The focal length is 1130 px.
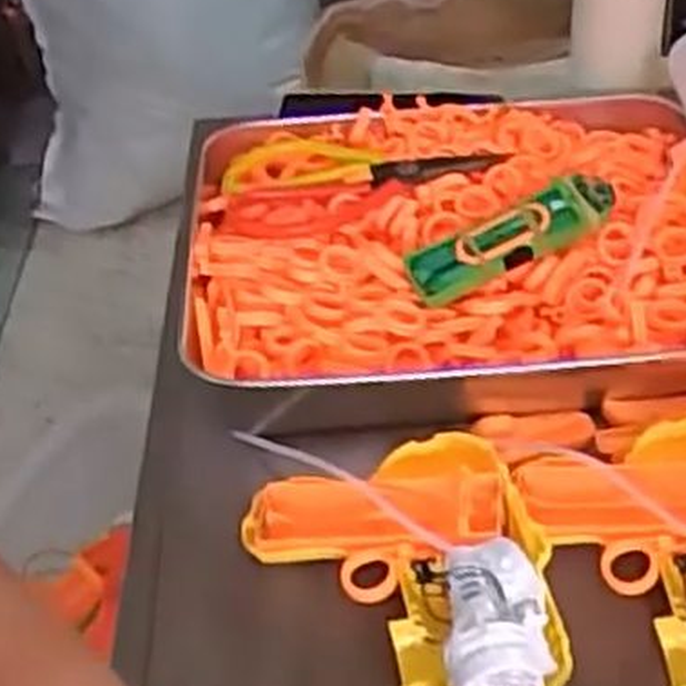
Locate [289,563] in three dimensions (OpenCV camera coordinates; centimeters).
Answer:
(-2.4, 9.9, 52.0)

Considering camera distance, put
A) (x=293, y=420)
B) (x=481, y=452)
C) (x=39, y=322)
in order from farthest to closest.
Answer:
(x=39, y=322) > (x=293, y=420) > (x=481, y=452)

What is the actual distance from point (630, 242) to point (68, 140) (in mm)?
1670

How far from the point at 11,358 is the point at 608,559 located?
1529mm

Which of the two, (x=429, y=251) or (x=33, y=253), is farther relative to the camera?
(x=33, y=253)

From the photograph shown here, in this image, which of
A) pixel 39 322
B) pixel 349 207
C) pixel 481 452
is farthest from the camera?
pixel 39 322

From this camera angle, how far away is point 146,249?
2.036 m

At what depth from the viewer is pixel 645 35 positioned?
0.754 metres

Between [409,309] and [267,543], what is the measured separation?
0.484 ft

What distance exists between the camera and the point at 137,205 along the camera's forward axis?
207.0cm

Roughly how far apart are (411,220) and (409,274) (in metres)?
0.052

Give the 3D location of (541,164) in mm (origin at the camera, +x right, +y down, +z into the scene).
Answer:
(118, -106, 664)

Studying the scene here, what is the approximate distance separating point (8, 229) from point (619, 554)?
1.815 metres

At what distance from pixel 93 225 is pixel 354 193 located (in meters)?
1.540

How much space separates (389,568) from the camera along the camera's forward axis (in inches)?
19.25

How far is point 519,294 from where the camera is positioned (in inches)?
24.27

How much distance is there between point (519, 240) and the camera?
0.595 metres

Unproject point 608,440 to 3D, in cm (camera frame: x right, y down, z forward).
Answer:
(13.5, 4.9, 57.0)

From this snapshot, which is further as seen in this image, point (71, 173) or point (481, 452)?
point (71, 173)

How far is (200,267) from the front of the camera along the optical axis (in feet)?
2.039

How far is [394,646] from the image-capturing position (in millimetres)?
467

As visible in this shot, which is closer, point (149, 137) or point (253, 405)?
point (253, 405)

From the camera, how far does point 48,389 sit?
185.2 cm
